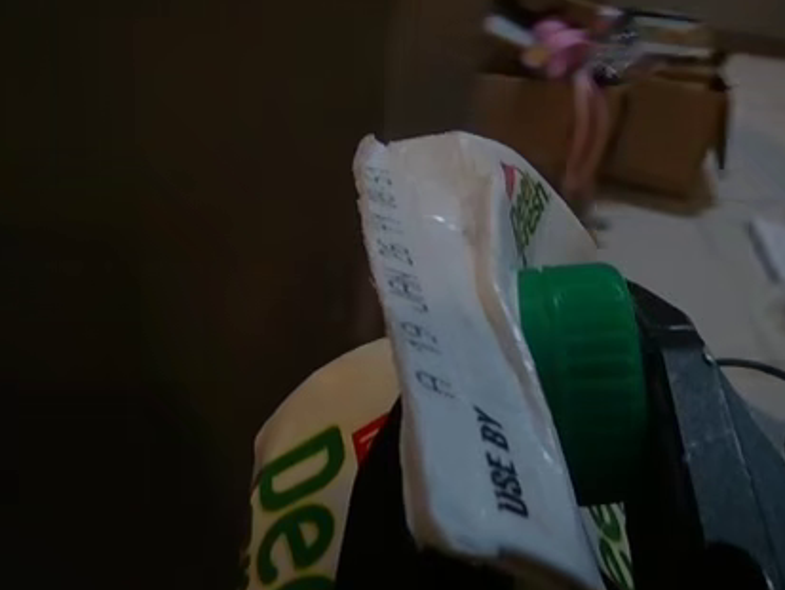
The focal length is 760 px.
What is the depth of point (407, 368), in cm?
6.4
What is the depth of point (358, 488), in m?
0.070
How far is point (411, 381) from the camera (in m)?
0.064
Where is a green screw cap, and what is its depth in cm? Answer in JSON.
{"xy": [586, 366], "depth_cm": 7.7}
